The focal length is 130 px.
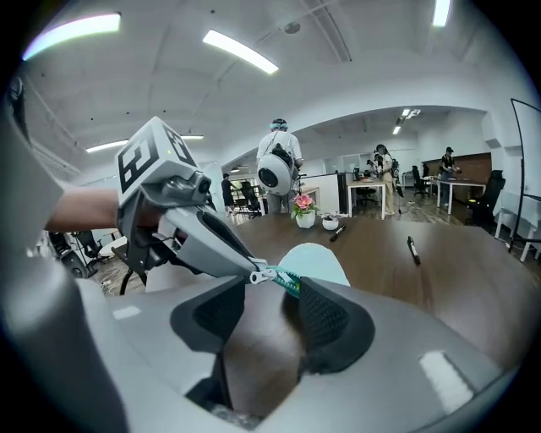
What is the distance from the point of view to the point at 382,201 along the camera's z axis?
1.986 meters

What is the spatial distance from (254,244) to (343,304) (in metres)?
0.440

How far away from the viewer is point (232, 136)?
3936 millimetres

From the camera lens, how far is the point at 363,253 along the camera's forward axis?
0.297 metres

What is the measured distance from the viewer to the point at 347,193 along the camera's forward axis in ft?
7.893

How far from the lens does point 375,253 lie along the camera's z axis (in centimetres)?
28.0

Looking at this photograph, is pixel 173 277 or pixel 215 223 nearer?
pixel 215 223

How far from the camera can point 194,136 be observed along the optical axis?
3132 millimetres

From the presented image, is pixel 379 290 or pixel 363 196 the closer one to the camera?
pixel 379 290

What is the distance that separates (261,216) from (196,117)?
168.53 inches

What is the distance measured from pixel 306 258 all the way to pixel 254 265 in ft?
0.541

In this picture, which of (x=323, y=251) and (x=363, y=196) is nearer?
(x=323, y=251)

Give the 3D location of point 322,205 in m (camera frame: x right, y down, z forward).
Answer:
(1.068, -0.190, 2.679)

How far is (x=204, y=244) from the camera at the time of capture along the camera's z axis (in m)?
0.092

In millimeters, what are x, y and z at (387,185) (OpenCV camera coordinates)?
(2190, -558, 1941)

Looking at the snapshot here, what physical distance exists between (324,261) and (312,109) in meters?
3.083

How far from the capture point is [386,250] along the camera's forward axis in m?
0.274

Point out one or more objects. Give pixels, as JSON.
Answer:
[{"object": "zipper tape", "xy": [289, 282]}]
